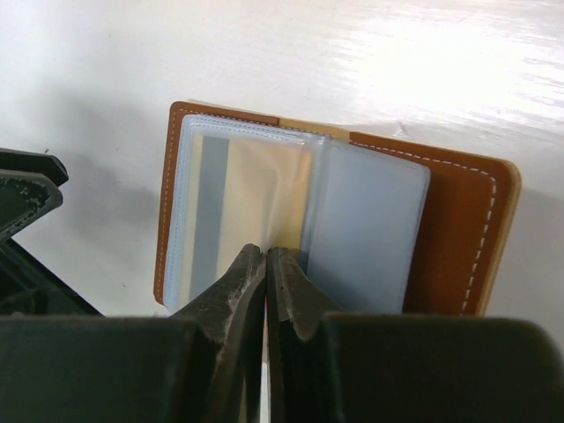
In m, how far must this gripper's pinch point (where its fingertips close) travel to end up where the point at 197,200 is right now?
0.042

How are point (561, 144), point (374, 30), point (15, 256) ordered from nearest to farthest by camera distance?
point (561, 144)
point (374, 30)
point (15, 256)

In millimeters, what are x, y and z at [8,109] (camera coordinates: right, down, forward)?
(-208, -78, 281)

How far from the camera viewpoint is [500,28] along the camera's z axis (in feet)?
0.372

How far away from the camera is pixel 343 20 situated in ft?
0.453

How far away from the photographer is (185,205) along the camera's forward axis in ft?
0.558

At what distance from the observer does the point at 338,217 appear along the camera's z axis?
5.22 inches

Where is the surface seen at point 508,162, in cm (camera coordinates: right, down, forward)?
(6.8, -1.5, 11.4)

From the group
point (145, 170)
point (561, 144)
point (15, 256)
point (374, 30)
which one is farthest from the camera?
point (15, 256)

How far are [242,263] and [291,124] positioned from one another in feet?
0.206

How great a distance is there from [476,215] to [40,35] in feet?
0.928

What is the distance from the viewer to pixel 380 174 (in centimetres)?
12.2

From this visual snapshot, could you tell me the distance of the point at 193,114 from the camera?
0.566ft

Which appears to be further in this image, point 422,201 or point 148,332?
point 422,201

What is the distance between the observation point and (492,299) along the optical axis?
12.2cm

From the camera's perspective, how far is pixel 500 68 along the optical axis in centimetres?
11.4

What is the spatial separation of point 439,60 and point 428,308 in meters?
0.081

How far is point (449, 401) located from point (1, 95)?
0.360 meters

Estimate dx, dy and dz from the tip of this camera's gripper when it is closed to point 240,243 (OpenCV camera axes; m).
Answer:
(-0.011, -0.004, 0.007)

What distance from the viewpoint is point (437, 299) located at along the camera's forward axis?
12.5 centimetres

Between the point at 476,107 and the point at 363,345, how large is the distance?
0.110m

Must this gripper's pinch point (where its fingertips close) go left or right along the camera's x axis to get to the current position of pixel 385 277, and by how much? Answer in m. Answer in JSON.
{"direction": "right", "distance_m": 0.040}

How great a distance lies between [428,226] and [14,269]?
312 mm

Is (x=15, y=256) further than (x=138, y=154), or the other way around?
(x=15, y=256)

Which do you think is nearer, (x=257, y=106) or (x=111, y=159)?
(x=257, y=106)

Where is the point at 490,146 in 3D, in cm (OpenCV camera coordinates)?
(6.4, -2.0, 11.8)

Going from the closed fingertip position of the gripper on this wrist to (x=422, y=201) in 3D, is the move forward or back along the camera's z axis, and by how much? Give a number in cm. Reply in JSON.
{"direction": "back", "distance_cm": 3.2}
